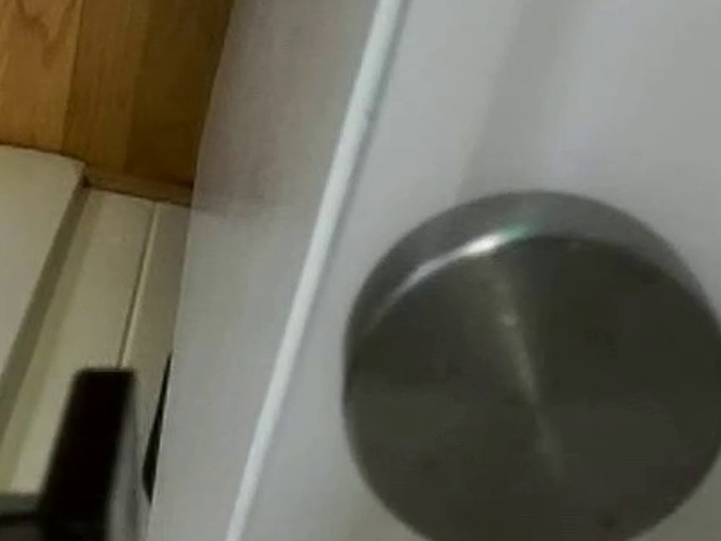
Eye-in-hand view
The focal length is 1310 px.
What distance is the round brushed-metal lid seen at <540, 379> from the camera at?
15.2 cm
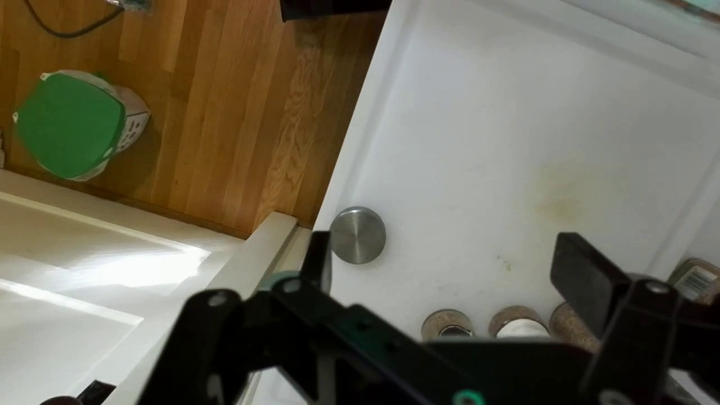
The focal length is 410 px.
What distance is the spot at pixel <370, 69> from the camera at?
30.3 cm
